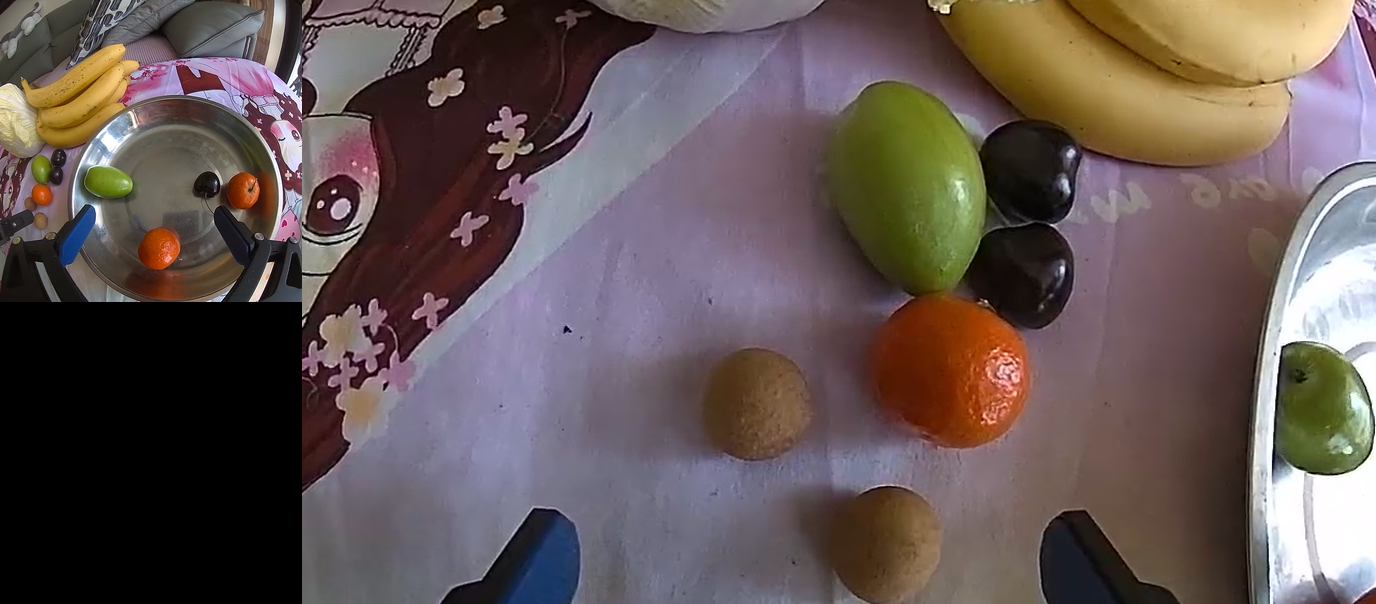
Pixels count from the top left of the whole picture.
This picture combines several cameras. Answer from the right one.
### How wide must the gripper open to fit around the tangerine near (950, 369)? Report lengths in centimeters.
3.8 centimeters

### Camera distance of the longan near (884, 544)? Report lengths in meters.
0.137 meters

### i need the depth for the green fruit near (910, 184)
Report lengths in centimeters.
14.7 centimeters

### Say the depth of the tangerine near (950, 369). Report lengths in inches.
5.4 inches

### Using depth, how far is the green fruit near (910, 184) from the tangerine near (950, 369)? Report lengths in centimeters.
4.3 centimeters

